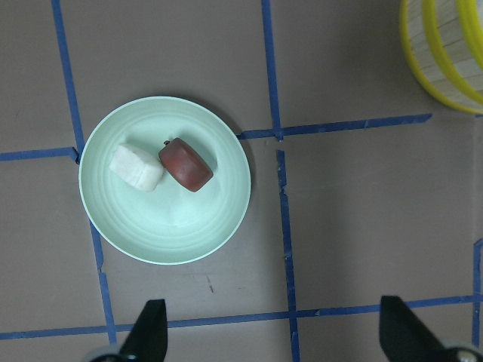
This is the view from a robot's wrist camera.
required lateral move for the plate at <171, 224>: left
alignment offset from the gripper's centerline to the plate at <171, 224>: left 10.5 centimeters and down 2.7 centimeters
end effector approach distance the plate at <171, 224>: 27.8 centimeters
